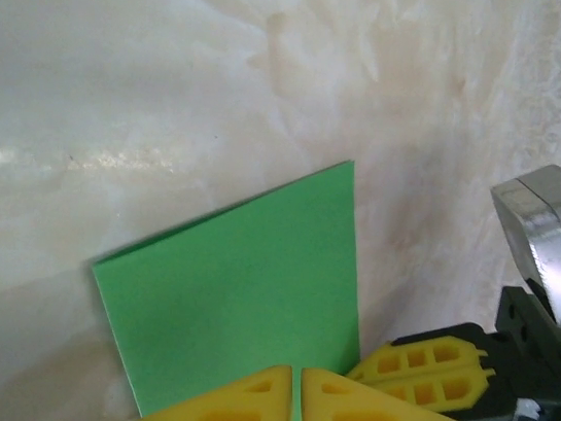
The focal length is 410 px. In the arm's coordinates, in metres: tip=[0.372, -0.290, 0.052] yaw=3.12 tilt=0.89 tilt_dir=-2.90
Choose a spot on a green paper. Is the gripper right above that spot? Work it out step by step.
Green paper: at (244, 291)
Where the gripper would land: (205, 340)
Offset right in the image ≈ 0.014 m
Offset up in the image ≈ 0.010 m
Image right, in the arm's axes = (cos(yaw), sin(yaw)) = (cos(3.12), sin(3.12)) = (-1.000, 0.022)
Image up, in the arm's axes = (-sin(yaw), cos(yaw)) = (-0.022, -1.000)
Move = offset right · image right + offset up · image up = 0.014 · (-1.000, 0.022) + 0.010 · (-0.022, -1.000) = (-0.014, -0.010) m
Goal = tip + move = (0.372, -0.290) + (-0.014, -0.010) = (0.358, -0.300) m
Distance to move = √((-0.014)² + (-0.010)²) = 0.017 m
Lined up (within 0.02 m)? 0.017 < 0.02, so yes
